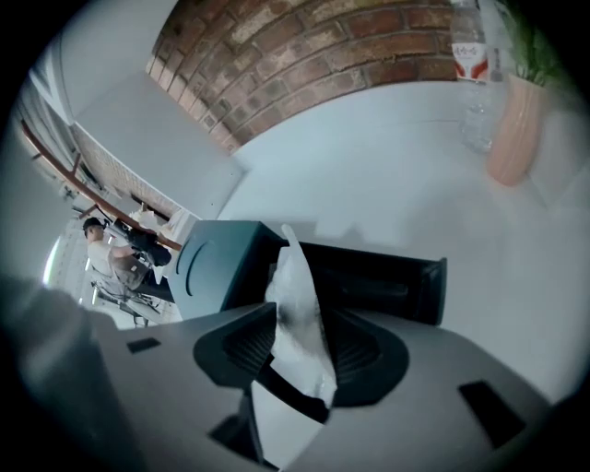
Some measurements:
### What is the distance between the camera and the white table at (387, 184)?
Roughly 16.0 cm.

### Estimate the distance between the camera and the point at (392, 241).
Around 13.3 cm.

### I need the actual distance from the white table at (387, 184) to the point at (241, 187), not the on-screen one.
Roughly 38.2 cm.

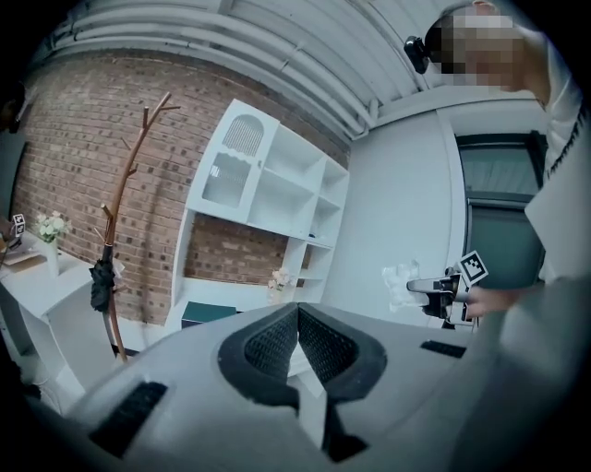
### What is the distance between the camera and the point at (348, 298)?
Roughly 120.4 cm.

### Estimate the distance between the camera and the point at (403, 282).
Around 28.2 cm.

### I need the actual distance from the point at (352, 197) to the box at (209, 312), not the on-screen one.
Roughly 154.3 cm.

